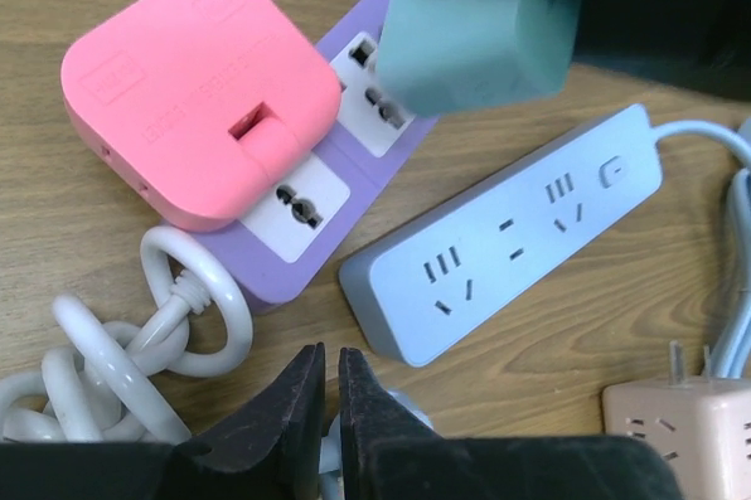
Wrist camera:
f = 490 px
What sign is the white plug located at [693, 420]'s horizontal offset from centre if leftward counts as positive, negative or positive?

negative

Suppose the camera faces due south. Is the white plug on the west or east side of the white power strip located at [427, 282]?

west

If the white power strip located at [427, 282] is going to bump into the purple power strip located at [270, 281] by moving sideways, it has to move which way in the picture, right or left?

left

